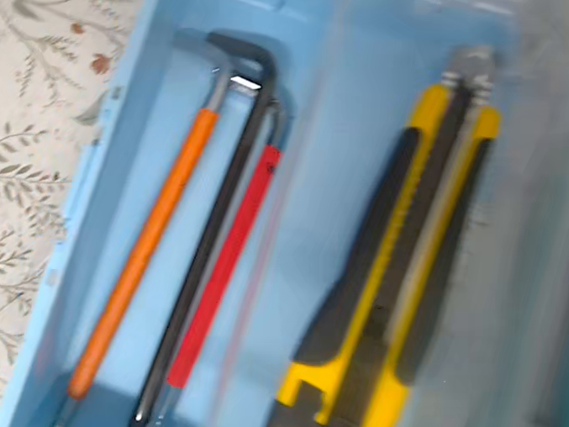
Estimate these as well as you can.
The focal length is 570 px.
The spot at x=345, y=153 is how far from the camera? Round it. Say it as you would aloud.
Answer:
Thirty-two centimetres
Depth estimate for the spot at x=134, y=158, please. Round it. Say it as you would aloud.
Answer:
Thirty centimetres
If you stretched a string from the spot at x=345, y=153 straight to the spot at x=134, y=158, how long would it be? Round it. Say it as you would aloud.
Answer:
Eleven centimetres
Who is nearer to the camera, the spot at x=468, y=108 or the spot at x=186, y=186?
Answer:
The spot at x=468, y=108
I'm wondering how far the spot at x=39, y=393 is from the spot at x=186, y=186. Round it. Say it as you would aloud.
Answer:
Twelve centimetres
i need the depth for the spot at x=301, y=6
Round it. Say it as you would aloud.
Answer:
Thirty-one centimetres
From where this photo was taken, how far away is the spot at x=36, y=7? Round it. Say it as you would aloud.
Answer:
Thirty centimetres
